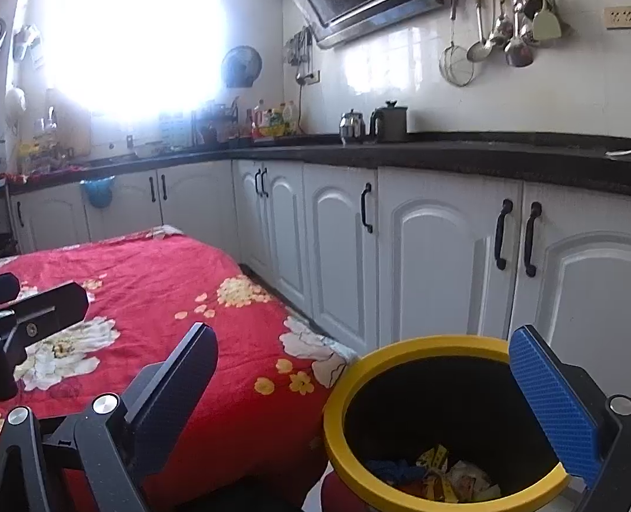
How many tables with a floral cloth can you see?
There is one table with a floral cloth.

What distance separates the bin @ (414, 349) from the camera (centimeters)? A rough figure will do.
About 43 centimeters

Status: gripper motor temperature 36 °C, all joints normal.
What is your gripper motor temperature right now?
36 °C

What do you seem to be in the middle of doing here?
I seem to be working in a kitchen, possibly dropping rubbish into a bin.

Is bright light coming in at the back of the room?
Yes, very bright light is coming in at the back of the room.

